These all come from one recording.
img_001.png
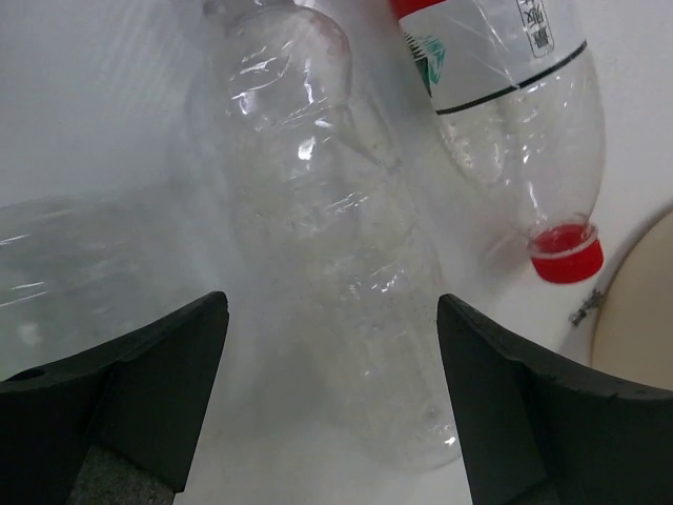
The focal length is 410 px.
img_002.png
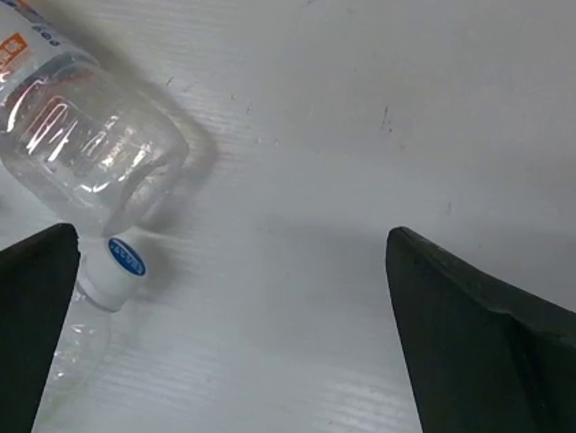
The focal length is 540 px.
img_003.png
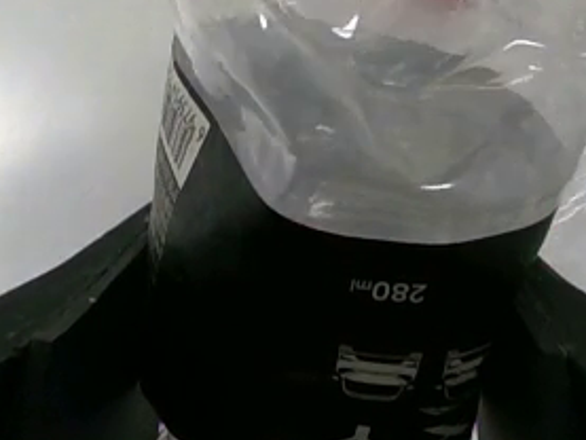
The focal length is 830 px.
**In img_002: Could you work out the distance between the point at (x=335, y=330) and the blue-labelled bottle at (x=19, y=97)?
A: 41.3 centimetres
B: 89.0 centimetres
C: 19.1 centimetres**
C

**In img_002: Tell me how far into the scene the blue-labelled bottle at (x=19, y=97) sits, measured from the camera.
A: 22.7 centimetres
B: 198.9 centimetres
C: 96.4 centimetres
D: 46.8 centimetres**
A

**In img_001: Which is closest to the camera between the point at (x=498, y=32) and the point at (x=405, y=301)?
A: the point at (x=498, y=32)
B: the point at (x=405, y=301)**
A

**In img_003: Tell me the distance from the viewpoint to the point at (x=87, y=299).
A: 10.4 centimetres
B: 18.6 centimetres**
A

